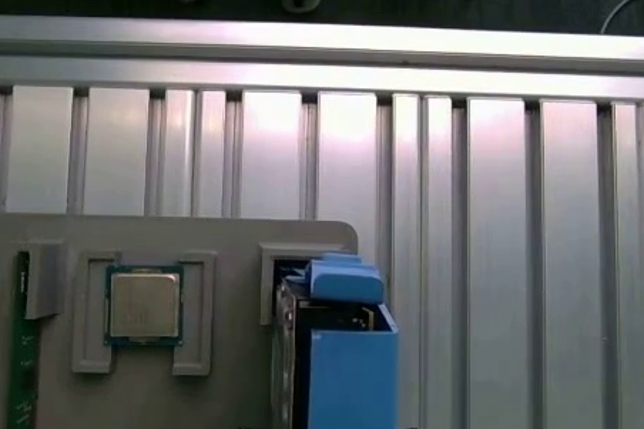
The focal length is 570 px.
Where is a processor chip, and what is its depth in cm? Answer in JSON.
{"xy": [143, 292], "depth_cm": 26.5}
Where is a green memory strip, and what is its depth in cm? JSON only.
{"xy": [26, 331], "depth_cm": 25.8}
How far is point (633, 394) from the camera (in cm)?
29.0
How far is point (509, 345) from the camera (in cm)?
29.0
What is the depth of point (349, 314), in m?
0.135
